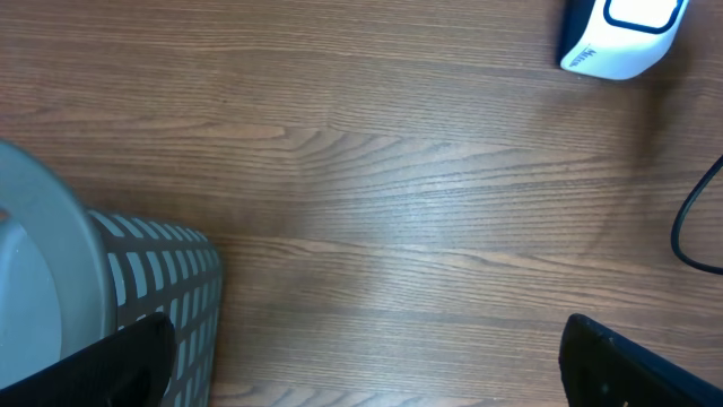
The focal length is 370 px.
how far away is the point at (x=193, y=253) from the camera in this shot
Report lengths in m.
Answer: 0.288 meters.
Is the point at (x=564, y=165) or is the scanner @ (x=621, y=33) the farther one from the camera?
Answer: The point at (x=564, y=165).
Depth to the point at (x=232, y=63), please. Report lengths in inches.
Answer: 15.9 inches.
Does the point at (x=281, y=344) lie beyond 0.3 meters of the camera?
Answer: Yes.
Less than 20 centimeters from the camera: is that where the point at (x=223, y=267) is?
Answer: No.
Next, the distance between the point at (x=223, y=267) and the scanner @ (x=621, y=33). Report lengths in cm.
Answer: 46.8 centimeters.
